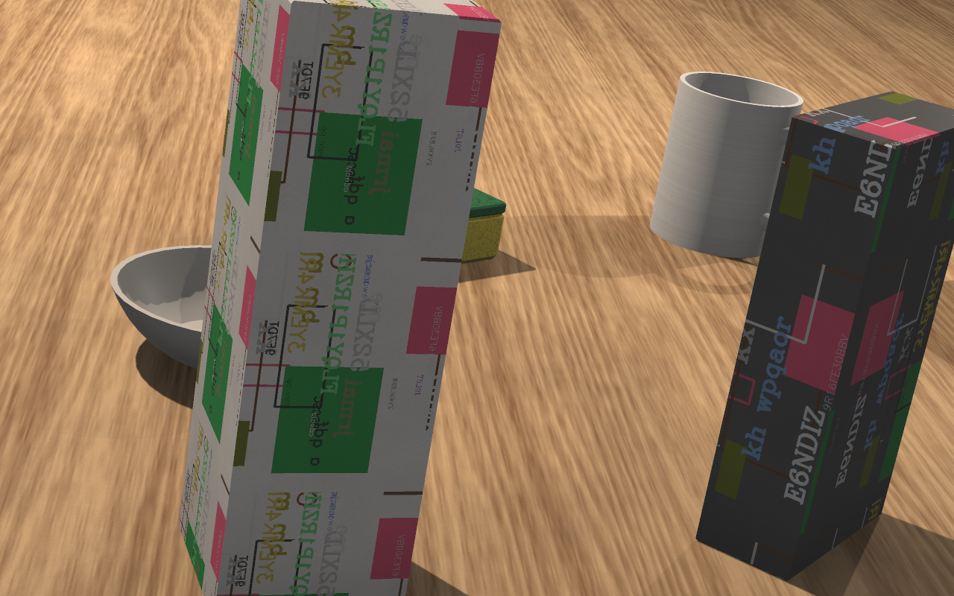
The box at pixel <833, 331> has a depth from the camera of 66 centimeters.
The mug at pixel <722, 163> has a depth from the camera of 105 centimeters.
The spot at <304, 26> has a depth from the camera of 53 centimeters.
